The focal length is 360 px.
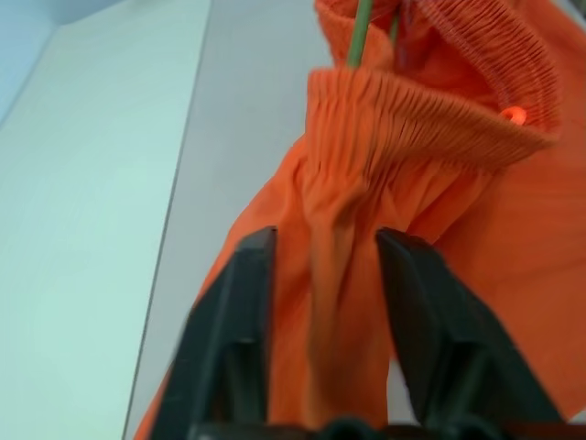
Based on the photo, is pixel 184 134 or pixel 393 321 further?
pixel 184 134

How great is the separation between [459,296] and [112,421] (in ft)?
1.056

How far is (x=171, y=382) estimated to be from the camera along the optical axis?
0.208ft

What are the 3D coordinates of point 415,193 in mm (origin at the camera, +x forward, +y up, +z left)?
(121, 9, -41)

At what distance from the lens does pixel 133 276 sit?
14.17 inches

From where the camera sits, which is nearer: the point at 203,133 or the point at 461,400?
the point at 461,400

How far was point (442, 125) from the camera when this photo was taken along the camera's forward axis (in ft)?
0.343

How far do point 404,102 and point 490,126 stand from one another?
3.6cm

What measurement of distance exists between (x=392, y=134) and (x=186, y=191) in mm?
319

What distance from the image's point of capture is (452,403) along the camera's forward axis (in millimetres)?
68

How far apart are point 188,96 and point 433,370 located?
0.473 metres

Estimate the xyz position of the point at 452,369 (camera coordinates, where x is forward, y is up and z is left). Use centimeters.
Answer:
(6.7, -2.8, -3.0)

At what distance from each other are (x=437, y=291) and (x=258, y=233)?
0.137 feet

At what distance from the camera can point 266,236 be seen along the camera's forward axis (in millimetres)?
86

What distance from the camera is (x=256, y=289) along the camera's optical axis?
7.1 centimetres

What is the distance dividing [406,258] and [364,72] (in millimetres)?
48

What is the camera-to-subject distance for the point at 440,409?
6.9 centimetres

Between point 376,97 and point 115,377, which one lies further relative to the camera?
point 115,377

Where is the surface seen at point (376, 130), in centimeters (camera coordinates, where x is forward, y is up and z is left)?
(9.6, 2.4, -2.2)

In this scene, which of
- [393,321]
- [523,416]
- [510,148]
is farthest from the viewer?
[510,148]

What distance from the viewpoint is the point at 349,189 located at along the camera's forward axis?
0.320ft

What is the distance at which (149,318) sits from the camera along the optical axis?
1.068ft

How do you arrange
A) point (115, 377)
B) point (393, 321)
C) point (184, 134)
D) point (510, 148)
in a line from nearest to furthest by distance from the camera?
point (393, 321) < point (510, 148) < point (115, 377) < point (184, 134)
